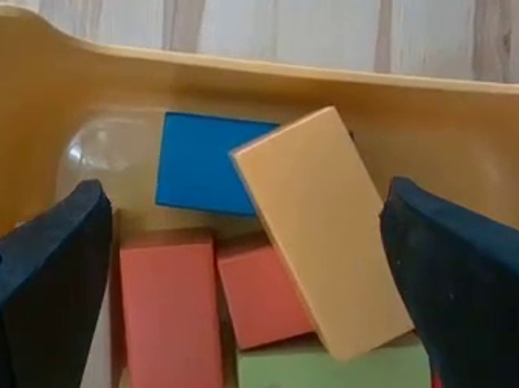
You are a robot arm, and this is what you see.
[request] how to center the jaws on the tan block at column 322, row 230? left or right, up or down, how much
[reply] right by 2.4 cm, down by 2.1 cm
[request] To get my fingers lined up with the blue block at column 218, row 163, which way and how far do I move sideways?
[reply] left by 0.4 cm
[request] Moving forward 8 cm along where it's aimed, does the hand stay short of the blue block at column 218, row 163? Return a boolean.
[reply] false
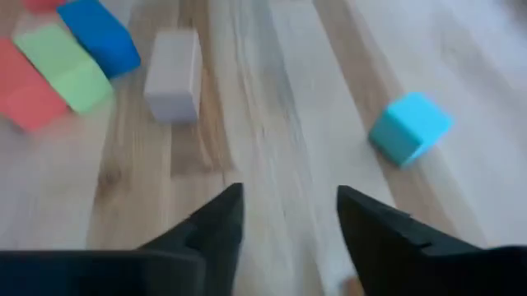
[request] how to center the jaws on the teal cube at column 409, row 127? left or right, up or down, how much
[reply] right by 7.0 cm, up by 1.4 cm
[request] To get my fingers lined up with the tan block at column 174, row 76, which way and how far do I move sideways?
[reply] left by 7.0 cm
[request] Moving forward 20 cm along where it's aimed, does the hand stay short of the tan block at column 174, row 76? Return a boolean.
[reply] false
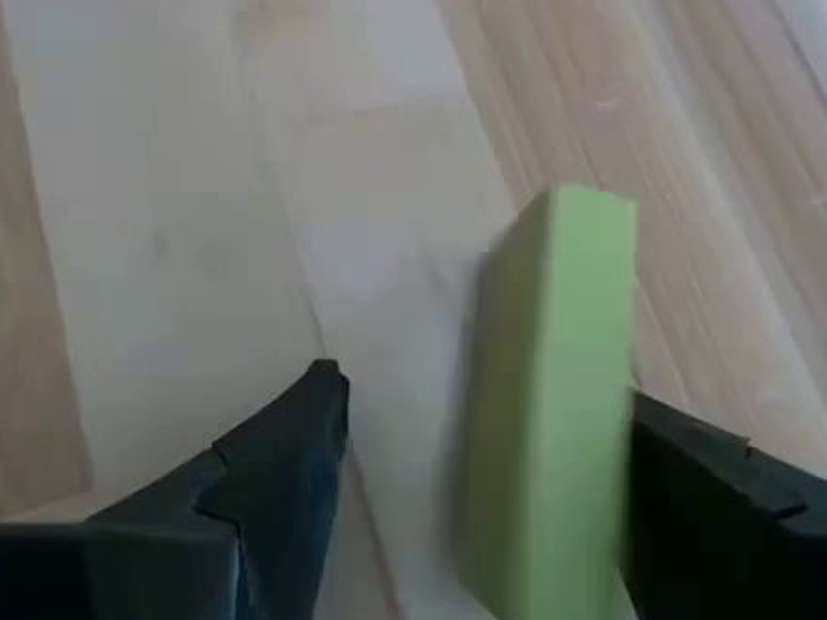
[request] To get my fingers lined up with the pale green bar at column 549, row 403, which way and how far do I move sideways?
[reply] right by 0.9 cm
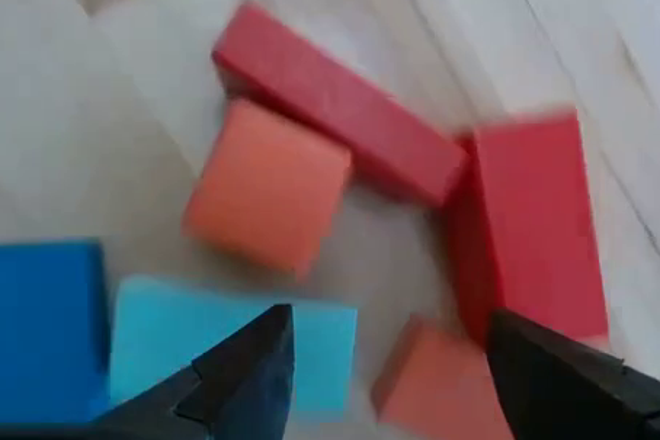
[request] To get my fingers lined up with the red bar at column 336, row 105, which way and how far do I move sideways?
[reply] left by 1.4 cm
